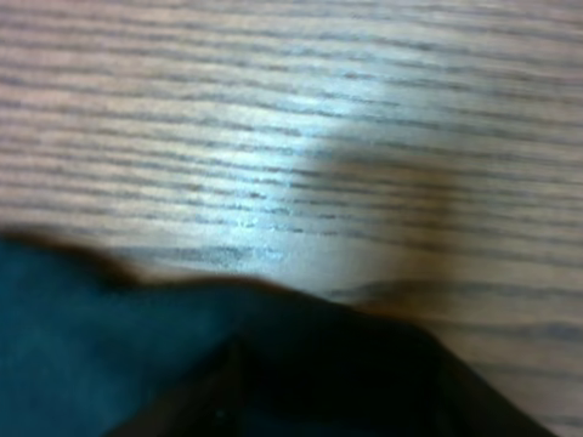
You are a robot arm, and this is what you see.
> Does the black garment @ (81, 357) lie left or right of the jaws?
Left for the black garment.
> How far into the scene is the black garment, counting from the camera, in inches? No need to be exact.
It's roughly 4 inches from the lens.
